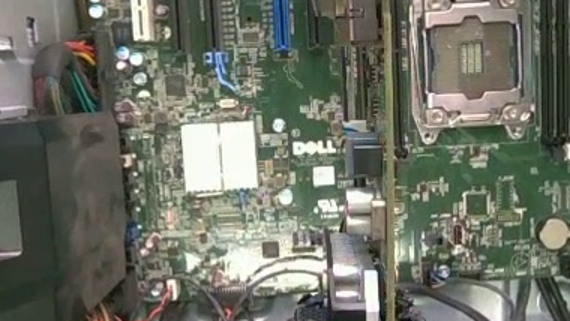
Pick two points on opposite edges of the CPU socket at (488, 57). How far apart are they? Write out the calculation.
True size ~ 7.4 cm
Opposite edges: (412, 60), (530, 56)
Size in pixels = sqrt((530 - 412)**2 + (60 - 56)**2) = 118 px
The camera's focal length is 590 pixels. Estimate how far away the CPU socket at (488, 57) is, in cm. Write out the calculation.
Depth = focal length * true size / size in pixels = 590 * 7.4 / 118 = 37.0 cm
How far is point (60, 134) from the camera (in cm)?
26.4
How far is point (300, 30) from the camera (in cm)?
35.9
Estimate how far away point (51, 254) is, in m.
0.250
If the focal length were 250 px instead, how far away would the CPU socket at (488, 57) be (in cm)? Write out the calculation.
Depth = focal length * true size / size in pixels = 250 * 7.4 / 118 = 15.7 cm
